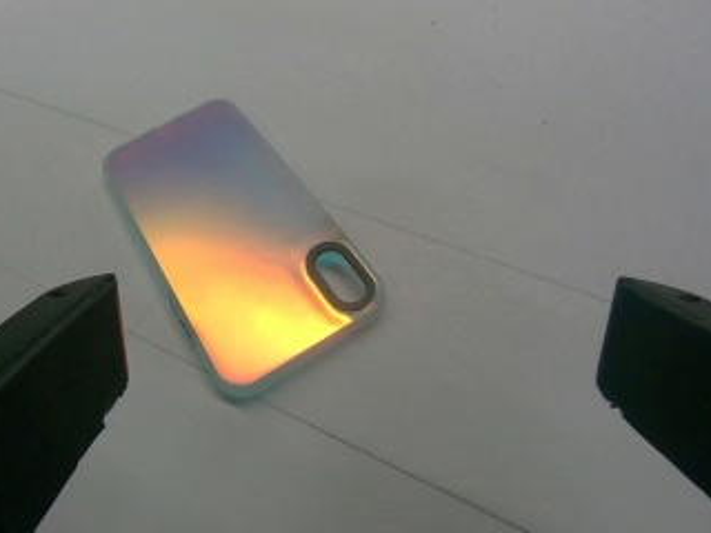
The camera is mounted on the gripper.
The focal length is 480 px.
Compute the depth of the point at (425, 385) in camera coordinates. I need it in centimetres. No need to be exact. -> 18
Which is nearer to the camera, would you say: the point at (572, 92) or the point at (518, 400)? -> point at (518, 400)
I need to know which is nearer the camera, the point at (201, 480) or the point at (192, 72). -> point at (201, 480)
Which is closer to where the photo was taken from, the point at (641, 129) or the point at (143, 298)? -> point at (143, 298)
